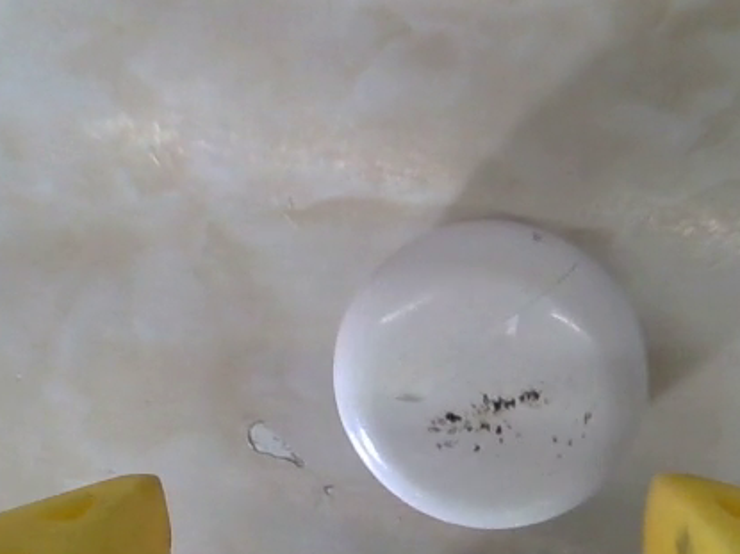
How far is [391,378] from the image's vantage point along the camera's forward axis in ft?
0.344

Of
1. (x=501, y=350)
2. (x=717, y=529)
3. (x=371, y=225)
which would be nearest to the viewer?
(x=717, y=529)

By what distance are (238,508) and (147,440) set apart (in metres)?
0.022

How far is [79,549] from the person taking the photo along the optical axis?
2.91 inches

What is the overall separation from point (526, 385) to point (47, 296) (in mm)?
96

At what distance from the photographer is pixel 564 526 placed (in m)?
0.127

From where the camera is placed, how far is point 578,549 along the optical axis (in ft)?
0.417

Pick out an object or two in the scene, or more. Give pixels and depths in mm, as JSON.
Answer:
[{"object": "white disc", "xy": [493, 373], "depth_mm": 101}]

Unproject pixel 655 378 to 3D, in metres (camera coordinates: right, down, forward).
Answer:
(0.049, 0.017, 0.119)

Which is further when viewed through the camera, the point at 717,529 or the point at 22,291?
the point at 22,291

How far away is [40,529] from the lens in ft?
0.254

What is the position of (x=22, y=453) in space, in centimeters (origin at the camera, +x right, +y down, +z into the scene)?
(-7.2, 3.6, 14.9)

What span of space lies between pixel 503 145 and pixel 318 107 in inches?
1.31

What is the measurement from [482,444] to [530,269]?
0.026 meters

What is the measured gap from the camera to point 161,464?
0.142 m

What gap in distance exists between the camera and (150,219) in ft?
0.439

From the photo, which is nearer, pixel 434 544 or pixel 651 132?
pixel 651 132

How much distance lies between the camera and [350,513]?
5.33 inches
